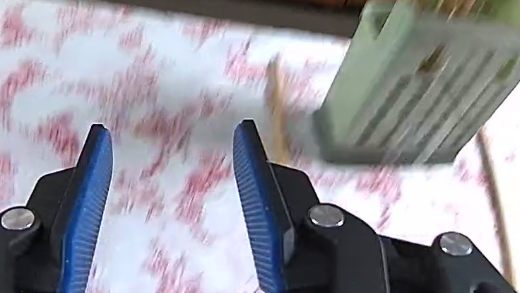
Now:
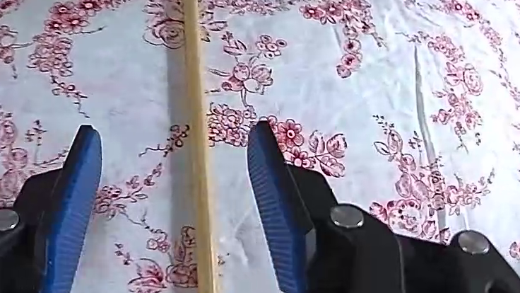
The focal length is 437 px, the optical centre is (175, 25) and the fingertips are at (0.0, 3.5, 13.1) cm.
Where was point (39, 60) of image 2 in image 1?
[181, 214]
